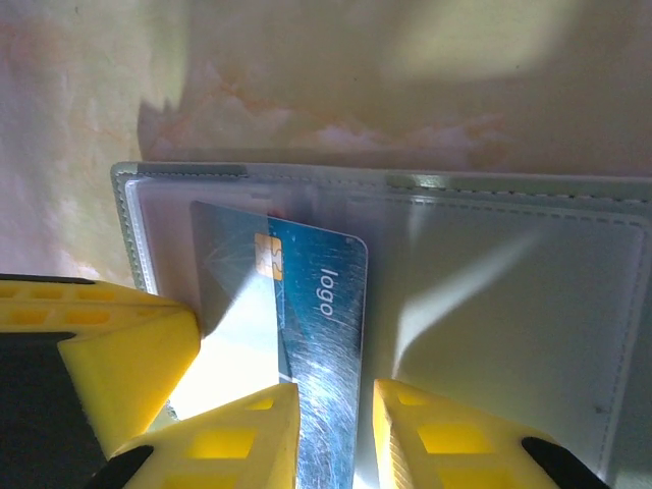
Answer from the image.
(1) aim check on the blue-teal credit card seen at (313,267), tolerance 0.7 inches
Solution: no
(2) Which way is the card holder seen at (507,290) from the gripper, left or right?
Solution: right
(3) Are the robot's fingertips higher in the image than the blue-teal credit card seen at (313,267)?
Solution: no
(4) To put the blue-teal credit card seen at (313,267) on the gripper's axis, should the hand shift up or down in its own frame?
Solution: up
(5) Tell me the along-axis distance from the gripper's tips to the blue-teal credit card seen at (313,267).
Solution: about 0.5 inches
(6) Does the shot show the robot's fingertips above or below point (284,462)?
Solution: above
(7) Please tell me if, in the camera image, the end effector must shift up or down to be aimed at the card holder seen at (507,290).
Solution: up
